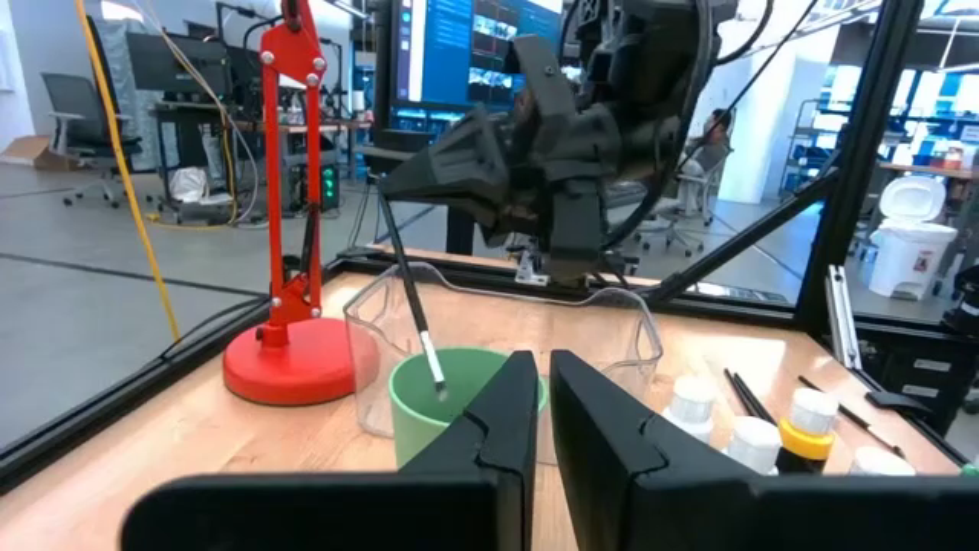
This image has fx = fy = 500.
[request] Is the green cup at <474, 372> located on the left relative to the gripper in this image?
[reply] yes
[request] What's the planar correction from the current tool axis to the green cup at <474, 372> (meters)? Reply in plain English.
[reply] Go 0.022 m left and 0.102 m down.
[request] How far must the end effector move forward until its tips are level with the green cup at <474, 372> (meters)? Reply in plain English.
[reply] Approximately 0.171 m.
